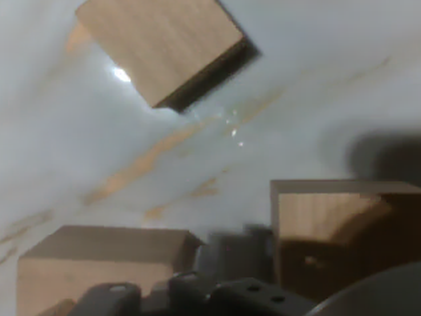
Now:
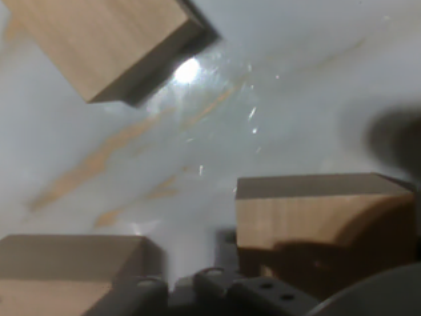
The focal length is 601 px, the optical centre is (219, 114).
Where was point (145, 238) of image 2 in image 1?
[188, 231]
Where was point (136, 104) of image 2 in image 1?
[182, 111]
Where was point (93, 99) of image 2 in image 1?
[156, 105]
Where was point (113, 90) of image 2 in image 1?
[171, 97]
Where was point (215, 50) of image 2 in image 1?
[254, 64]
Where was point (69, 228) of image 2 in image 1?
[118, 221]
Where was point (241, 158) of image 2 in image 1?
[275, 162]
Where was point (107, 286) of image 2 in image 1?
[167, 268]
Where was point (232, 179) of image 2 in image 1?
[265, 181]
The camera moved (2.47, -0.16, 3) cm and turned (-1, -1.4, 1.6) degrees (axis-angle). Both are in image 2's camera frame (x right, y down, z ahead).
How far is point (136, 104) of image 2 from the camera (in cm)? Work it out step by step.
Match in image 1: (182, 111)
Lens distortion: small
Without the rotation = (182, 111) rotated by (1, 1.4, -1.6) degrees = (196, 101)
Parallax in x = 196 − 136 = 60 px
Pixels from centre = 196 − 219 = -23 px
Depth = (focal length × move right − pixels from centre × move ahead) ÷ parallax = (601 × 2.47 − (-23) × 3) ÷ 60 = (1484.47 − (-69)) ÷ 60 = 1553.47 ÷ 60 = 25.9 cm
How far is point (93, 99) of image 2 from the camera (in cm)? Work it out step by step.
Match in image 1: (156, 105)
Lens distortion: small
Without the rotation = (156, 105) rotated by (1, 1.4, -1.6) degrees = (170, 96)
Parallax in x = 170 − 93 = 77 px
Pixels from centre = 170 − 219 = -49 px
Depth = (focal length × move right − pixels from centre × move ahead) ÷ parallax = (601 × 2.47 − (-49) × 3) ÷ 77 = (1484.47 − (-147)) ÷ 77 = 1631.47 ÷ 77 = 21.2 cm
